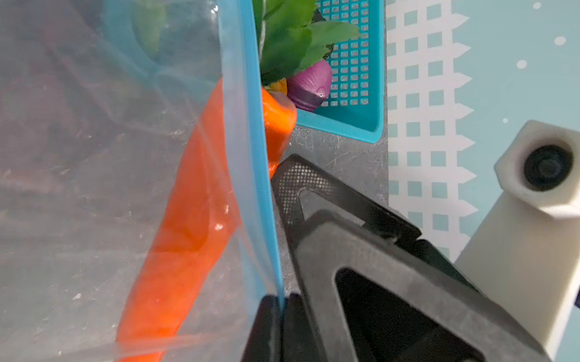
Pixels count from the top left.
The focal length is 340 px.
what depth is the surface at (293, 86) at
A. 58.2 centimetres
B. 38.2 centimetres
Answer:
B. 38.2 centimetres
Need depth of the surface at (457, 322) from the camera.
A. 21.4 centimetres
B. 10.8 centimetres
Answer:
B. 10.8 centimetres
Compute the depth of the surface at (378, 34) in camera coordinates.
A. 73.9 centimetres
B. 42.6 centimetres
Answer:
B. 42.6 centimetres
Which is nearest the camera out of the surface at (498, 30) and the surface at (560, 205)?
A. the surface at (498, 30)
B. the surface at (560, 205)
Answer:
B. the surface at (560, 205)
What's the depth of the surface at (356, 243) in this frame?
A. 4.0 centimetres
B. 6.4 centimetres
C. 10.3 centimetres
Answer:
C. 10.3 centimetres
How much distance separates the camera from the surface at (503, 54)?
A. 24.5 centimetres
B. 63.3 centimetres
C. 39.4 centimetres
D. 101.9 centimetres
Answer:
B. 63.3 centimetres
